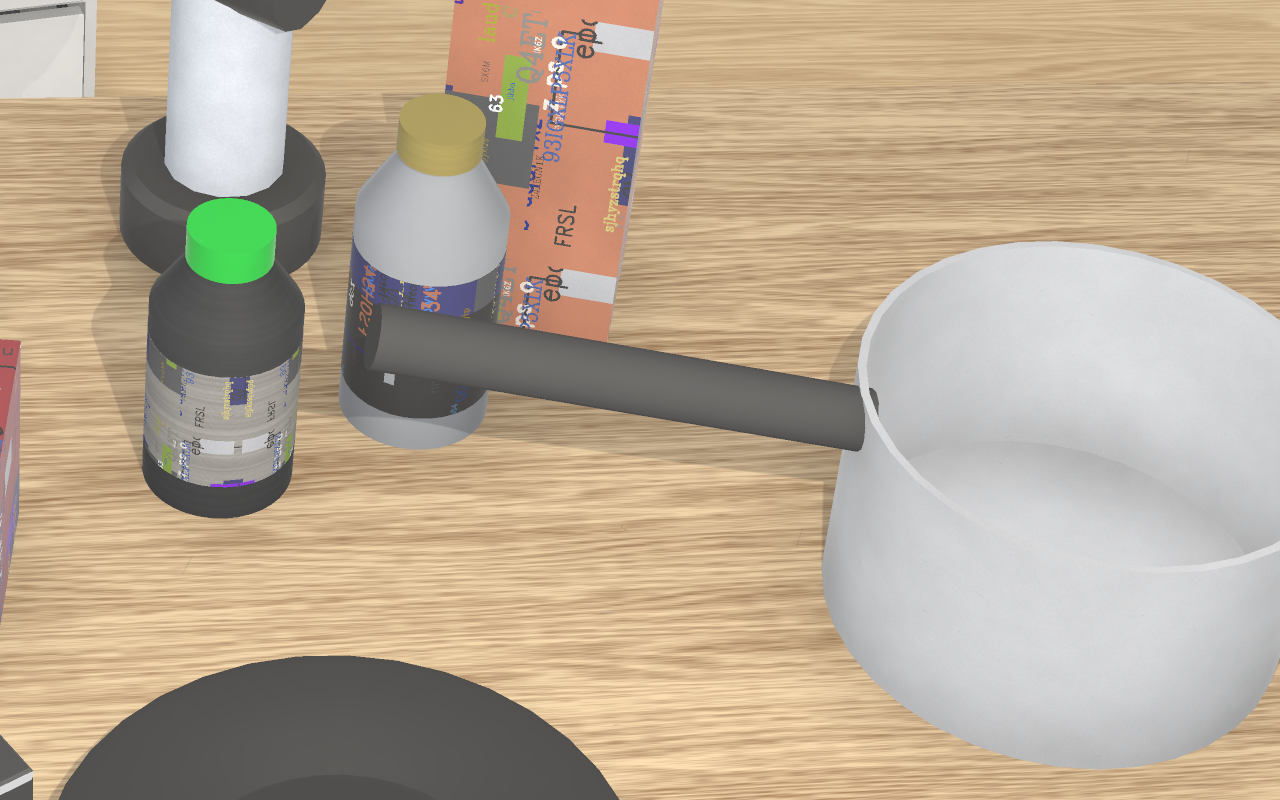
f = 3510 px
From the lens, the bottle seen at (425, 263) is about four feet away.
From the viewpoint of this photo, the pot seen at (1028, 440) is four feet away.
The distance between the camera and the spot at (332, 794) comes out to four feet.
